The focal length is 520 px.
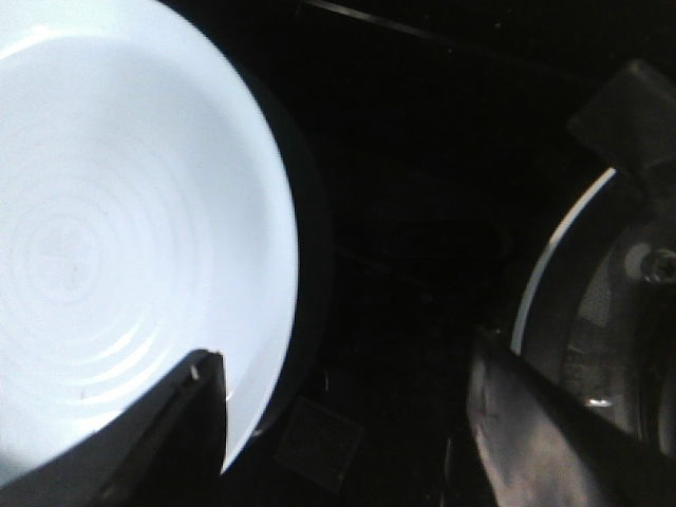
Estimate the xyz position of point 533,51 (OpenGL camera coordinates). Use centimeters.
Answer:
(6.0, 5.8, -15.9)

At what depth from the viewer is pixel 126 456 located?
0.074m

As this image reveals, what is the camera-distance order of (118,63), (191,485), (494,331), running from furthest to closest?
(118,63)
(494,331)
(191,485)

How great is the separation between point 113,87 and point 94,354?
92mm

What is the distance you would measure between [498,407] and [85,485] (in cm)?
6.9

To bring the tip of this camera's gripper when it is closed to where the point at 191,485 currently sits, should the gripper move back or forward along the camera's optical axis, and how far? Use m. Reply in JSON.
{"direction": "back", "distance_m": 0.022}

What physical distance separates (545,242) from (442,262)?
30 millimetres

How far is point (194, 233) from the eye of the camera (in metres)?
0.173

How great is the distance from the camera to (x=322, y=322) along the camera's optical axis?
6.70 inches

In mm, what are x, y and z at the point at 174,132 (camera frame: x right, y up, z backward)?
(-54, 36, -175)

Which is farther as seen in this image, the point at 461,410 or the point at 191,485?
the point at 461,410

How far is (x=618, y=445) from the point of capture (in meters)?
0.072

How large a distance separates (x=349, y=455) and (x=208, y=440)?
7.5 cm

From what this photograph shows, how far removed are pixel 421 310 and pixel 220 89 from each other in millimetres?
94

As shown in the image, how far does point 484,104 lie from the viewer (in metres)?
0.160

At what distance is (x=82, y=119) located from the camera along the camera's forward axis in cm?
18.5

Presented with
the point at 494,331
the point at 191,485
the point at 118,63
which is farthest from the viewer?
the point at 118,63

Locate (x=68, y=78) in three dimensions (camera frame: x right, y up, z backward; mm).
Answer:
(-94, 57, -186)

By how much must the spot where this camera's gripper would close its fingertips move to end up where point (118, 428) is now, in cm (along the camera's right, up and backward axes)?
(-3.7, 0.3, 3.4)

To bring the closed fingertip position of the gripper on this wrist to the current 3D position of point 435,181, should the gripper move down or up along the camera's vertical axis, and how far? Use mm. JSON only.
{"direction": "up", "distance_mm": 51}

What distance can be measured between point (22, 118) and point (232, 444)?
0.454 feet

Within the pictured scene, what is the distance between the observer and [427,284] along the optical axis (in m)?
0.163

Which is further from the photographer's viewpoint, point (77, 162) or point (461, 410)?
point (77, 162)

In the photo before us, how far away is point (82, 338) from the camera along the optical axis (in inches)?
7.04

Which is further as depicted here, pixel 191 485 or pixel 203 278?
pixel 203 278

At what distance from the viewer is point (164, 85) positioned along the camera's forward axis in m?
0.174

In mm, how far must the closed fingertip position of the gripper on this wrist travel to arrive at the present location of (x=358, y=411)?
55
